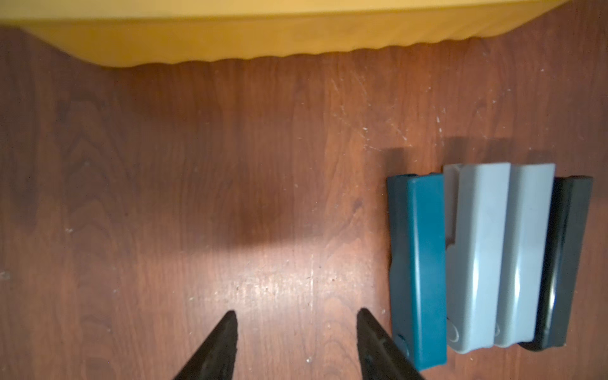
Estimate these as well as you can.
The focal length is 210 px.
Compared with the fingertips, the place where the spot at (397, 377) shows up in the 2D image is lower.
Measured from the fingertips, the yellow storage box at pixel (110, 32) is 0.13 m away.
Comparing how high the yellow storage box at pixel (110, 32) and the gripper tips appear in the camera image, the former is higher.
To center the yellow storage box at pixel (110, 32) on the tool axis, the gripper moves 0.07 m left and 0.10 m up.
